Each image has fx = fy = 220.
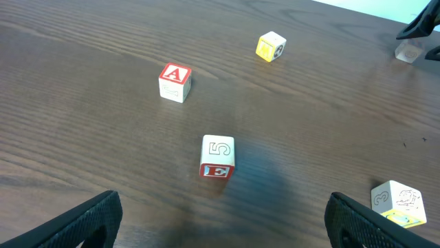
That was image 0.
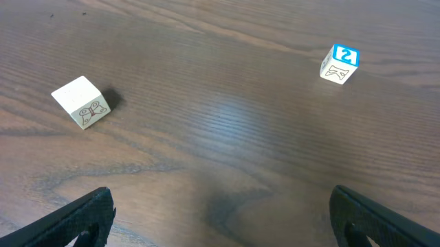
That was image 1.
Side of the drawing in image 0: right.
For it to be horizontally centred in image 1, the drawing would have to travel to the right.
